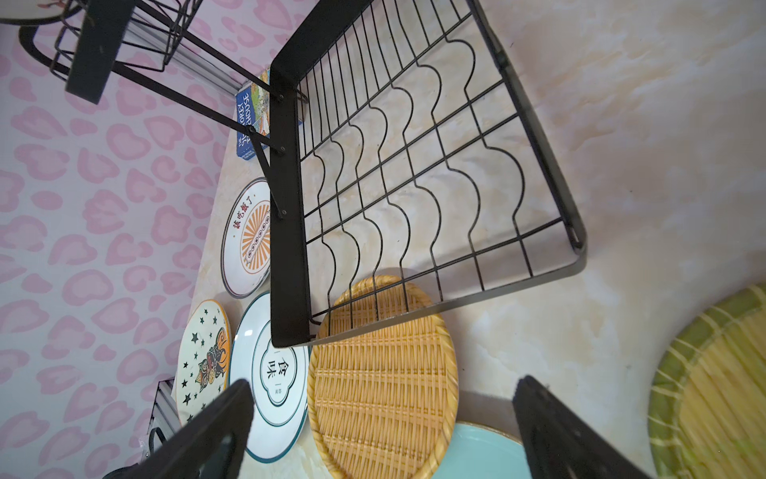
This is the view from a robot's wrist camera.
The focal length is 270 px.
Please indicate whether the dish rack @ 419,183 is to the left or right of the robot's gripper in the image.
right

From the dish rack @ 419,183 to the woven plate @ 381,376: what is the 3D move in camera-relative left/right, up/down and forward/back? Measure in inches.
left 1.6, then down 7.2, then back 0.8

